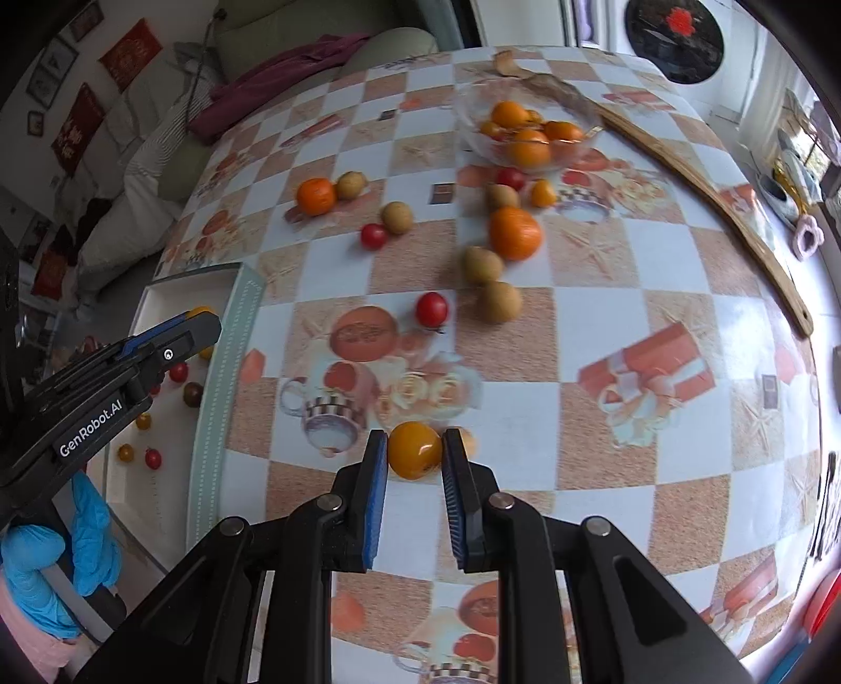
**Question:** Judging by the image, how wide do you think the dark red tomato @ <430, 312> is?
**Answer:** ~0.020 m

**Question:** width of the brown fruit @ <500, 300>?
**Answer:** ~0.026 m

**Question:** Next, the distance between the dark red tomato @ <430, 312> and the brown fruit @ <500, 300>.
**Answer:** ~0.043 m

